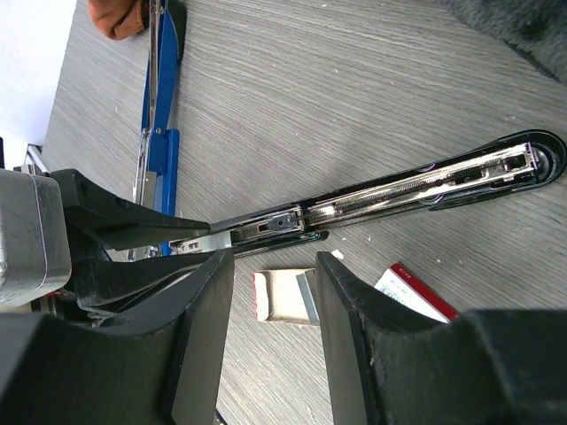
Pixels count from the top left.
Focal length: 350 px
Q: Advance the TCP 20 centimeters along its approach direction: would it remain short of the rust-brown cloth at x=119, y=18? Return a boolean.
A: true
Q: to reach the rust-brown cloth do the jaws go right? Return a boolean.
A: false
